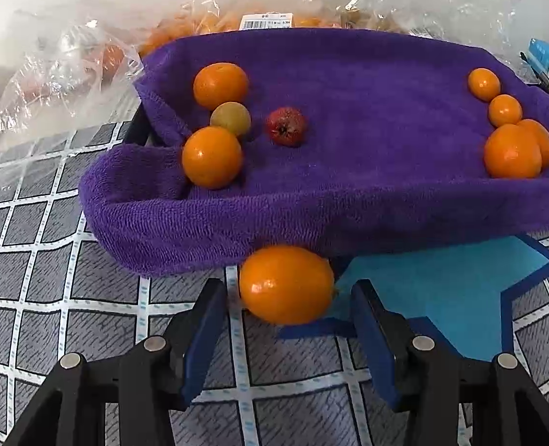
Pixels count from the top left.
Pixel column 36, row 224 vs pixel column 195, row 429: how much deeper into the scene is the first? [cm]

5.8

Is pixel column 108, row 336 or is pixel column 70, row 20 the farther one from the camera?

pixel column 70, row 20

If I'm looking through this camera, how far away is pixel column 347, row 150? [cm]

16.9

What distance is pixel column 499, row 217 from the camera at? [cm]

12.0

